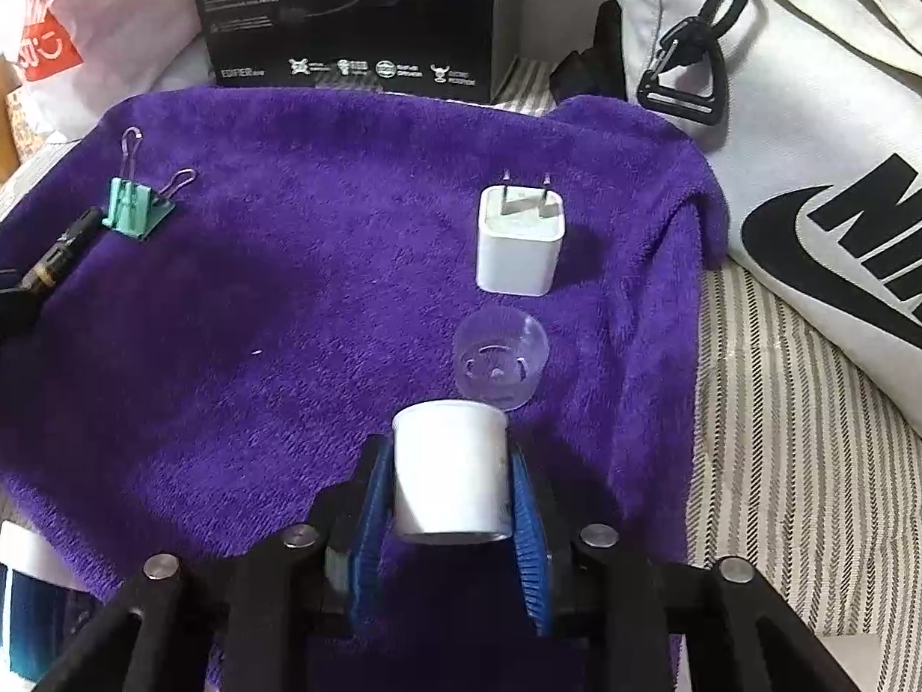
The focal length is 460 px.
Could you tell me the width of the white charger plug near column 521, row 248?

27 mm

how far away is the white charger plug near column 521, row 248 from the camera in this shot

142 mm

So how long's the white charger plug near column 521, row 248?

38 mm

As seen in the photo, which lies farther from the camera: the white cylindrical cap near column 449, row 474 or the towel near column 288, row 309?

The towel

